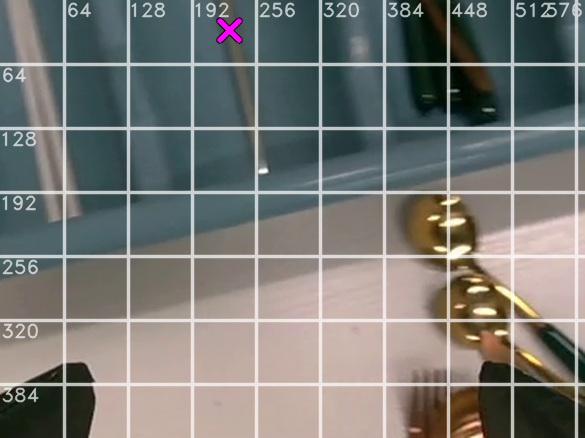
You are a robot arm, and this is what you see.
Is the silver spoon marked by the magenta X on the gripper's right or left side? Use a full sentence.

With respect to the fingers, the silver spoon marked by the magenta X is located on the left.

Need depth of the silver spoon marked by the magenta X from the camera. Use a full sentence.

In camera coordinates, the silver spoon marked by the magenta X has a depth of 392 mm.

